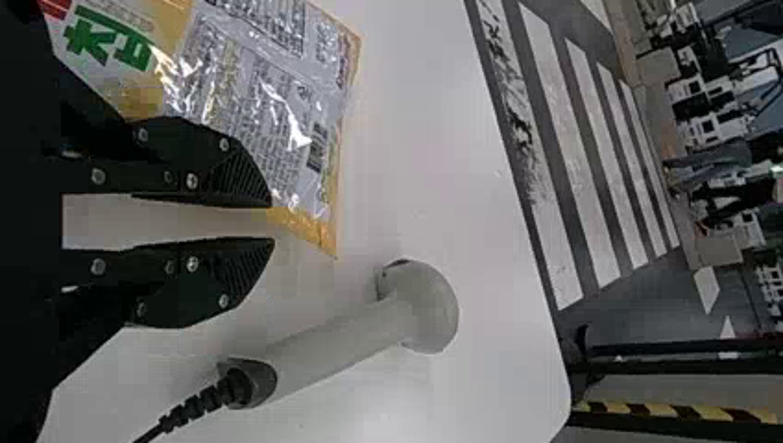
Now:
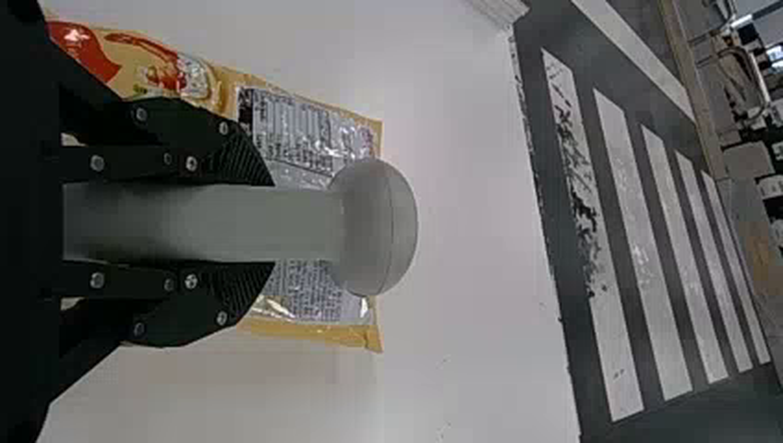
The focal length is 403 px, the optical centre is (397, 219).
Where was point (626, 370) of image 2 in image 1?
[567, 266]
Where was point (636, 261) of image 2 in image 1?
[569, 168]
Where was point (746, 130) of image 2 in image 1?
[656, 37]
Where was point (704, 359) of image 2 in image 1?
[629, 249]
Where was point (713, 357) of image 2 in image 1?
[636, 247]
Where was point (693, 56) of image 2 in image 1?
out of view
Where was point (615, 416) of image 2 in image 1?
[561, 305]
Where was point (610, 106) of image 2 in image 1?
[535, 19]
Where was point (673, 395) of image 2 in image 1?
[605, 283]
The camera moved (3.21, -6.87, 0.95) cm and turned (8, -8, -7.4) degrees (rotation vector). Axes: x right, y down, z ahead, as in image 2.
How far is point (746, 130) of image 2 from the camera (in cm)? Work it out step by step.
Same point in image 1: (656, 37)
Lens distortion: small
Without the rotation = (656, 37) rotated by (-8, 8, 7.4) degrees = (748, 125)
Parallax in y = 125 − 130 = -5 px, too small to triangulate
Depth by eye ≈ 558.5 cm
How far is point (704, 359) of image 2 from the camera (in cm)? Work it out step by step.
Same point in image 1: (629, 249)
Lens distortion: small
Without the rotation = (629, 249) rotated by (-8, 8, 7.4) degrees = (708, 350)
Parallax in y = 350 − 359 = -9 px, too small to triangulate
Depth by eye ≈ 312.7 cm
